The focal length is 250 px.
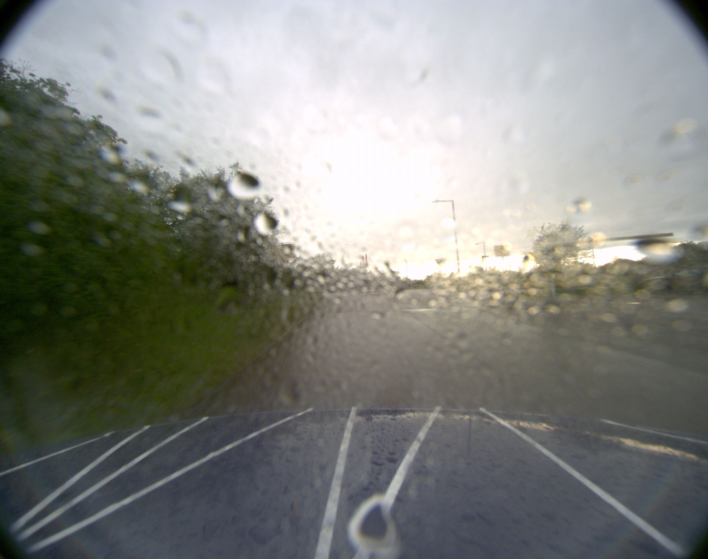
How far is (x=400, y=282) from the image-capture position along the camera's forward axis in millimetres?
74784

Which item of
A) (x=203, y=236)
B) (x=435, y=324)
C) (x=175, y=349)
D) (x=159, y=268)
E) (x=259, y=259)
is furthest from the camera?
(x=259, y=259)

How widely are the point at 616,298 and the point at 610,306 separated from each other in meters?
4.22

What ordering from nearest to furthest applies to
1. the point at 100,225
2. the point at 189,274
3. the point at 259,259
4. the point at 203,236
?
the point at 100,225 < the point at 189,274 < the point at 203,236 < the point at 259,259

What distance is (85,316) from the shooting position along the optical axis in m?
2.40

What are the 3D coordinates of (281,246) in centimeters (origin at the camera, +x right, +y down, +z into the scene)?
(-314, -150, 1058)

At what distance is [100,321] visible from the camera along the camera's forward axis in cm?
258

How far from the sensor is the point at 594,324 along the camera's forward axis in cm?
671

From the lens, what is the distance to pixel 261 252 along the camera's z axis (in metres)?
11.5

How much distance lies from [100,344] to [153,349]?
76.0 inches

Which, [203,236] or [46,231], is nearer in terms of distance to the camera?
[46,231]

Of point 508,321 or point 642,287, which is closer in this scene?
point 508,321

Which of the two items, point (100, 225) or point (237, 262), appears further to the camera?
point (237, 262)

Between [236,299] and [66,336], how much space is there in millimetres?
9870

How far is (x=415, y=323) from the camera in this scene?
8431mm

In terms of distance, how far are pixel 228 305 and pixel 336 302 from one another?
6945 mm

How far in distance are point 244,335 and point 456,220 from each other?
71.1 ft

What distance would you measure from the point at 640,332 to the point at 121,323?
31.8ft

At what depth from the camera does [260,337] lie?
5784 millimetres

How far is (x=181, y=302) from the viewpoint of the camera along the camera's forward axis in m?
5.90

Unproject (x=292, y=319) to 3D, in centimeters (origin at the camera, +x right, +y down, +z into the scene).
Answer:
(-197, 117, 776)

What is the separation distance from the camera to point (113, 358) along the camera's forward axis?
3110mm

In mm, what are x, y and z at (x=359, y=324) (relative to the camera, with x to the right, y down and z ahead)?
(151, 1505, 8810)
